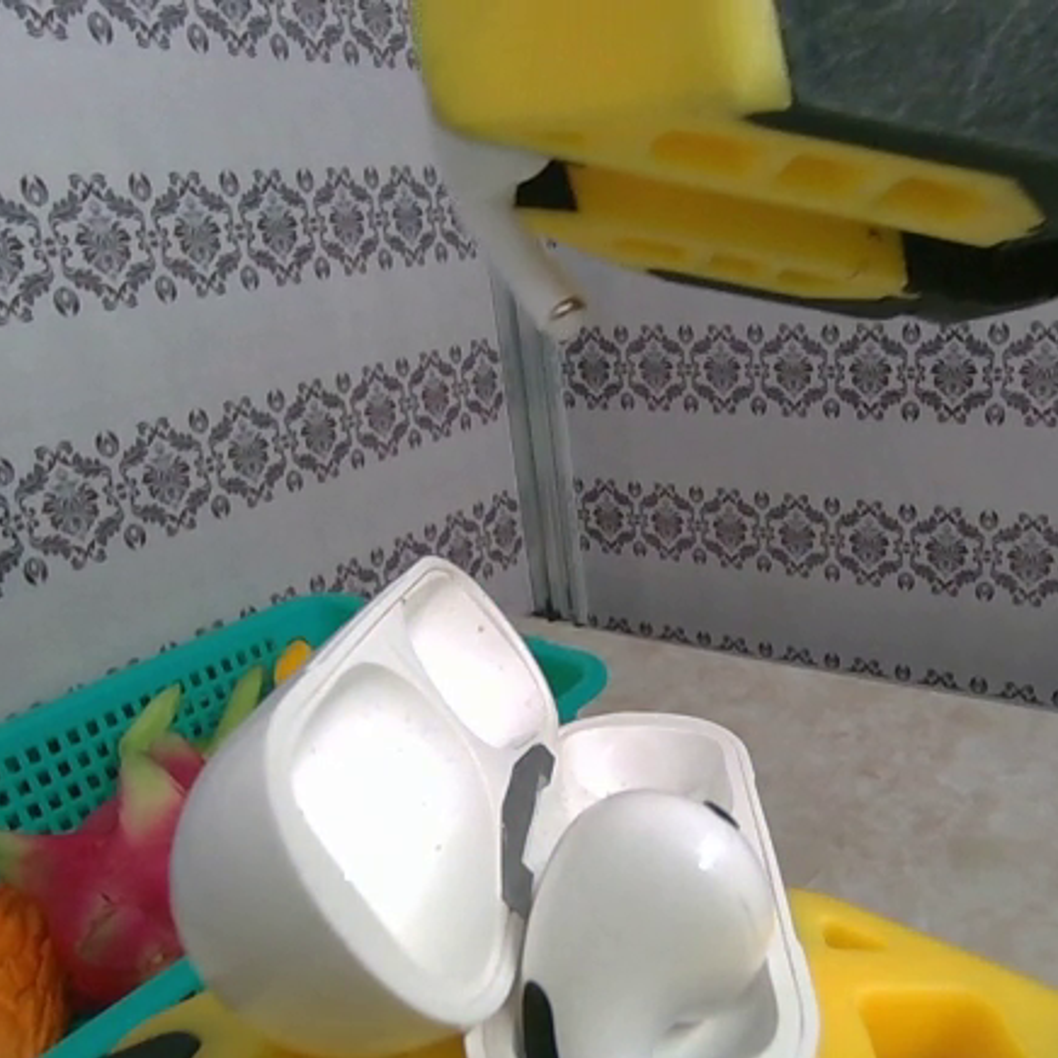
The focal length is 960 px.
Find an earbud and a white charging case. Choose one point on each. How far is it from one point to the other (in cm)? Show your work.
Earbud: at (651, 908), depth ~ 6.0 cm
White charging case: at (367, 831), depth ~ 5.9 cm
Gap across the image ~ 1.8 cm
Depth gap = 6.0 - 5.9 = 0.1 cm
Straight-line distance = sqrt(gap across the image**2 + depth gap**2) = sqrt(1.8**2 + 0.1**2) = 1.8 cm
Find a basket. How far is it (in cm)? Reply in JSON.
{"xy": [37, 770], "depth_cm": 50.1}
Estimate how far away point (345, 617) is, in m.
0.617
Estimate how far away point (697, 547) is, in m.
0.821
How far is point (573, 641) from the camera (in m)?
0.795
